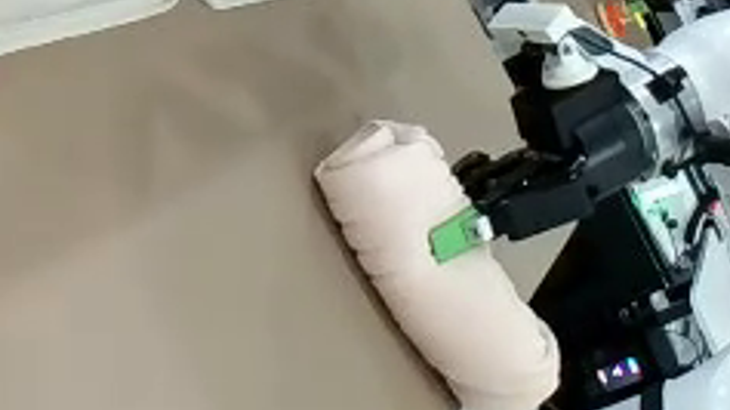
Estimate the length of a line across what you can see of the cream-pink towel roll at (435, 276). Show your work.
Physical size ≈ 6.7 cm
Endpoints: (388, 305), (478, 251)
Apparent size = √((478 - 388)² + (305 - 251)²) = 105 px
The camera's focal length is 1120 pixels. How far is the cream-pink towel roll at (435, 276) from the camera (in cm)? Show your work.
Distance from the camera = focal length · physical size / apparent size = 1120 · 6.7 / 105 = 71.5 cm
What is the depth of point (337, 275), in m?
0.68
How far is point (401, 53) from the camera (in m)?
0.94
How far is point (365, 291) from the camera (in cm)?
70.9
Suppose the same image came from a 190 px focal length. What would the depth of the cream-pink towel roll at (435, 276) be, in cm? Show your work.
Distance from the camera = focal length · physical size / apparent size = 190 · 6.7 / 105 = 12.1 cm
